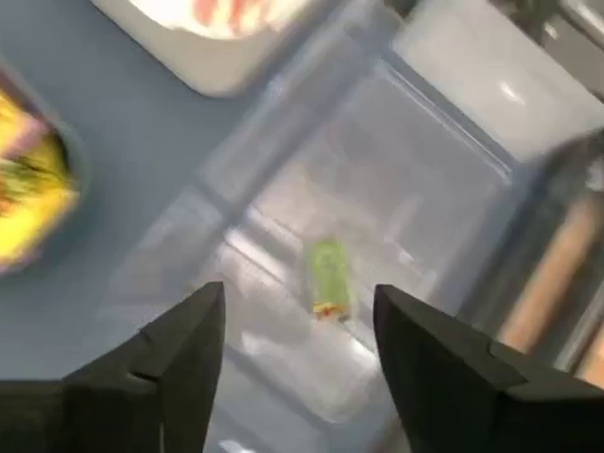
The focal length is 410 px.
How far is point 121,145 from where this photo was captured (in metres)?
0.234

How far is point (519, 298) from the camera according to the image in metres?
0.261

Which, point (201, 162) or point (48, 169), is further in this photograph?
point (201, 162)

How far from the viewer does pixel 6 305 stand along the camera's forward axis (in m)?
0.210

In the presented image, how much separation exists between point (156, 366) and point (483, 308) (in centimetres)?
24.7

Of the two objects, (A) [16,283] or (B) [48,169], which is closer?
(B) [48,169]

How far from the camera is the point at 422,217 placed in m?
0.270

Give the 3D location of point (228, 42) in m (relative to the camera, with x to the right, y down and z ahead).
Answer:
(-0.046, -0.115, 0.251)

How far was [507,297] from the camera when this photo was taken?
262 millimetres

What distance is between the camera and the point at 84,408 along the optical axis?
36mm

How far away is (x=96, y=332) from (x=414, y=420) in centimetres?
19.3

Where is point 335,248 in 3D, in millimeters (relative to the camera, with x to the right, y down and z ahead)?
(20, 14, 254)

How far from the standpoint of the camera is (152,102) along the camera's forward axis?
0.242 m

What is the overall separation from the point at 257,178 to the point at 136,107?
85mm

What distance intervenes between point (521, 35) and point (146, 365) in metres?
0.230

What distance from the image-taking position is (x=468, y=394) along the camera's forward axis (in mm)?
68

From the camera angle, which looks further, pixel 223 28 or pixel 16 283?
pixel 223 28

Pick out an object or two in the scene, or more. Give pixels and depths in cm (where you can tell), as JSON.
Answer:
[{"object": "clear tub", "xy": [402, 189]}, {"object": "green candy", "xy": [326, 277], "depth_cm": 24.6}]
